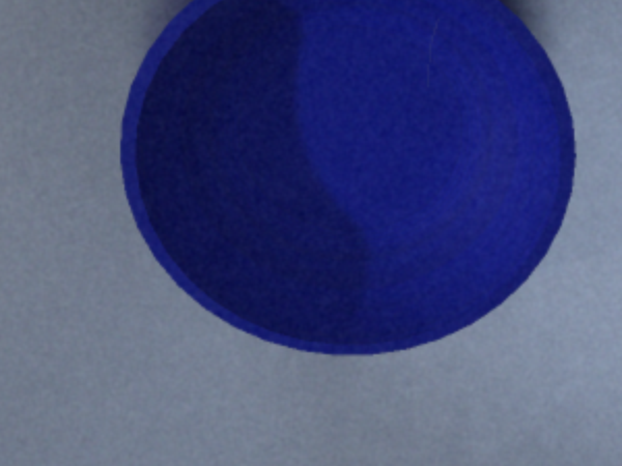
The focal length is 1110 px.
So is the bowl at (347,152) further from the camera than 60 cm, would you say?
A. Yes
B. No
B.
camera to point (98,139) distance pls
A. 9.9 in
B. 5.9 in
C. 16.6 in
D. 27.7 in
A.
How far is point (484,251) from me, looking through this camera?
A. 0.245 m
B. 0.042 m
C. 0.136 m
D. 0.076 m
A.
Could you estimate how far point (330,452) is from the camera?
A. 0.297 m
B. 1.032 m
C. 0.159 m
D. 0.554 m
A.
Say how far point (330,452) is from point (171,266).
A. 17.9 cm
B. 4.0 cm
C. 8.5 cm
C.
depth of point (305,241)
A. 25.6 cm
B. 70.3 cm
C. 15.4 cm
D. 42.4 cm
A.
